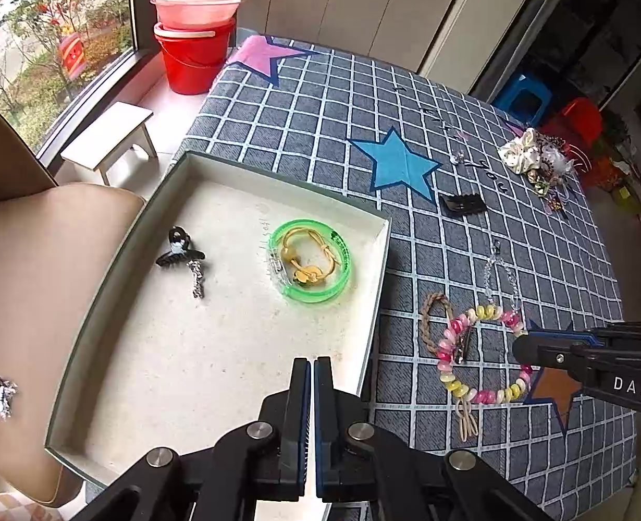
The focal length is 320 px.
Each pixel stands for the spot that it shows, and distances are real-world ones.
Find the distance between point [155, 338] and point [43, 211]. Round it. Don't use digits.
Fifteen inches.
Who's farther from the camera here, point [213, 247] or point [155, 338]?
Point [213, 247].
Along the viewing direction, how far away is point [96, 376]? Round it. Don't use digits.
Eight inches.
